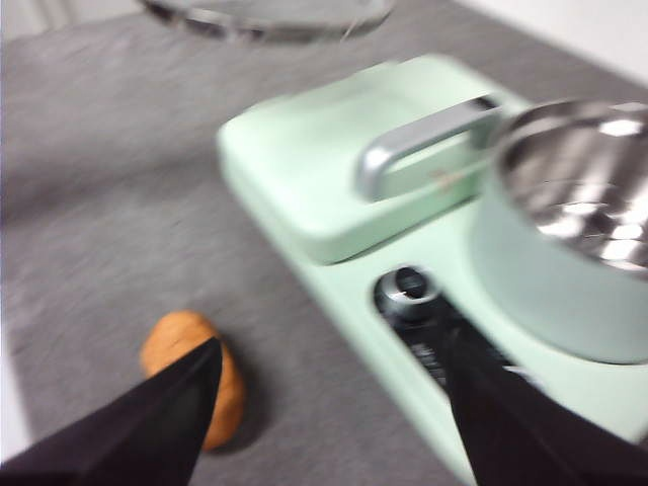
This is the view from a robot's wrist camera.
fingertips to the orange-brown potato ... 20.5 cm
